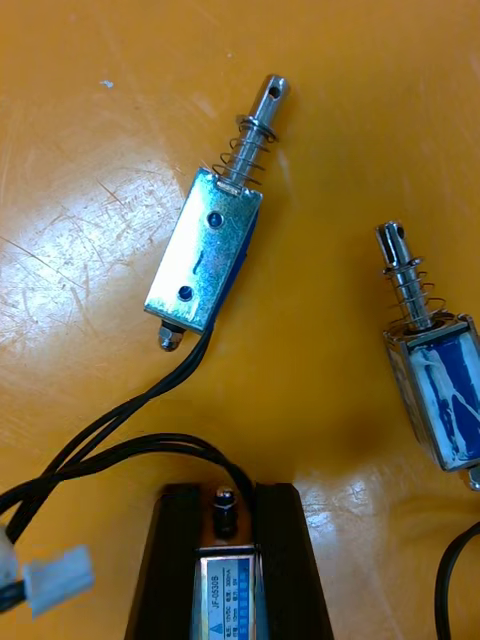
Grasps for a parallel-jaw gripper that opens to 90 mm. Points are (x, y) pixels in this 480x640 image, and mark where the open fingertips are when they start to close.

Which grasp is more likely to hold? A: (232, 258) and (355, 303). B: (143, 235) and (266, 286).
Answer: B

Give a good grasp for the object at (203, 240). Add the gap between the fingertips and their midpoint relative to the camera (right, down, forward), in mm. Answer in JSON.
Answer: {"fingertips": [[122, 235], [281, 300]], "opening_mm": 38, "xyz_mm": [-6, -9, 88]}

